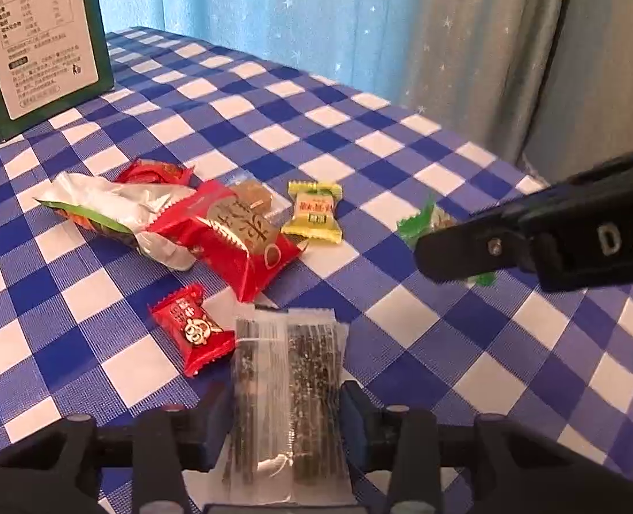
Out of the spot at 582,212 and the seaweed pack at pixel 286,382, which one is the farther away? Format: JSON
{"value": "seaweed pack at pixel 286,382"}
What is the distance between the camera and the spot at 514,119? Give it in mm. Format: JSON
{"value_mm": 1072}
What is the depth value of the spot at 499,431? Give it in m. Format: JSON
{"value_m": 0.082}
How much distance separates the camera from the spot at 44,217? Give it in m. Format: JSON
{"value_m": 0.232}
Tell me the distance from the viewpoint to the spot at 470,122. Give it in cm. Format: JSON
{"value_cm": 107.6}
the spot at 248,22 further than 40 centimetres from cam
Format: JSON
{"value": true}
